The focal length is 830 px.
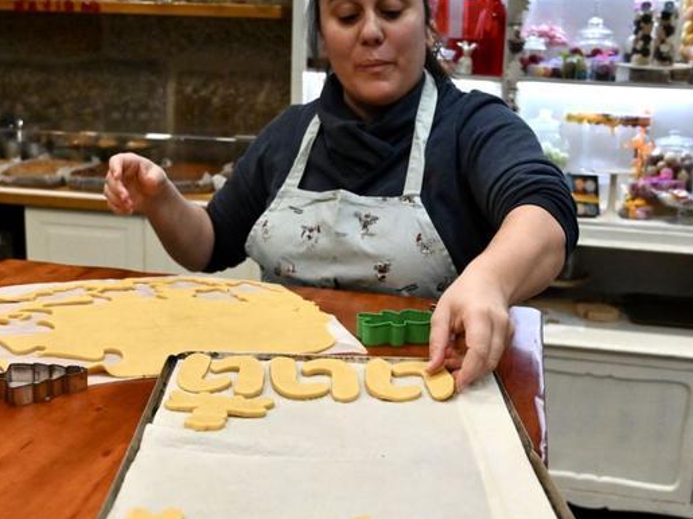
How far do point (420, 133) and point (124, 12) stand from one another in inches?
61.5

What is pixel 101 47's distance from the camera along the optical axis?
3.08 metres

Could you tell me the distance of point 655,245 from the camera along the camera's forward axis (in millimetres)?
2308

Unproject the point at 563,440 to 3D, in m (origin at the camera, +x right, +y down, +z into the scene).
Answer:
(0.61, 0.51, 2.38)

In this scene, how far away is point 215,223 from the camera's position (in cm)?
177

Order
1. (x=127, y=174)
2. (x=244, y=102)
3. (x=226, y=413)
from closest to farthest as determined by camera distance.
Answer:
1. (x=226, y=413)
2. (x=127, y=174)
3. (x=244, y=102)

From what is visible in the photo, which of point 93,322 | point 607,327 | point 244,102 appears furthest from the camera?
point 244,102

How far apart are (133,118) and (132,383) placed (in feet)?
7.50

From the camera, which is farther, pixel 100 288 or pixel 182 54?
pixel 182 54

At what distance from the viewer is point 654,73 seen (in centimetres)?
231

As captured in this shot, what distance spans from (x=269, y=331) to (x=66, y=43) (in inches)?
90.6

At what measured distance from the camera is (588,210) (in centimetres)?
240

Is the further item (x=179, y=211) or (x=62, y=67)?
(x=62, y=67)

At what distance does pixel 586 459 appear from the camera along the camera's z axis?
93.8 inches

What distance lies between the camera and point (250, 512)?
72 centimetres

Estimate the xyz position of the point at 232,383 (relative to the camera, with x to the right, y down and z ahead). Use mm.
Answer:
(-134, 146, 977)

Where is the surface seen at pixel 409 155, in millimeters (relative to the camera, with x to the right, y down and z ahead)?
(118, -194, 1555)

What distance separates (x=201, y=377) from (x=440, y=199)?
684 millimetres

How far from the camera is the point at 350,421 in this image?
0.90 m

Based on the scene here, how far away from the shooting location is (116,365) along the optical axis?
1053 millimetres

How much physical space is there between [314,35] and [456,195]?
33.6 inches

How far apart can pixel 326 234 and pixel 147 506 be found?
2.79 feet

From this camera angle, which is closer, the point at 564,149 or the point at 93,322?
the point at 93,322
